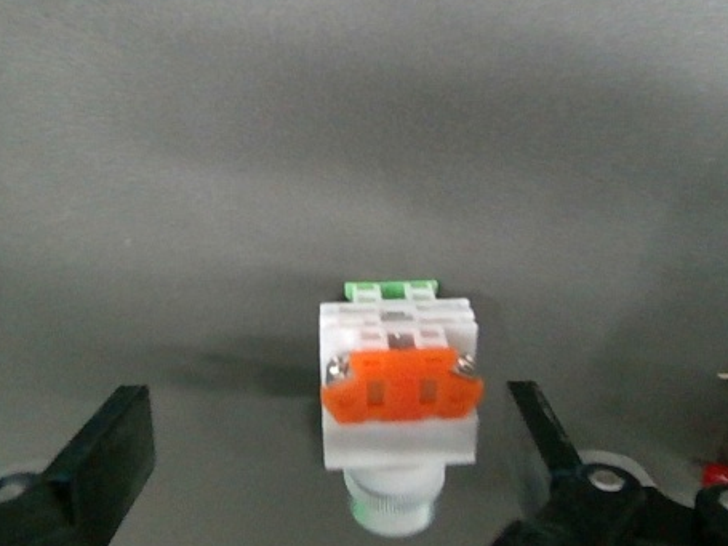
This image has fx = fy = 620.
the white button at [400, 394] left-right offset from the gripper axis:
right: 0.7in
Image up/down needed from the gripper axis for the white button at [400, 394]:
up
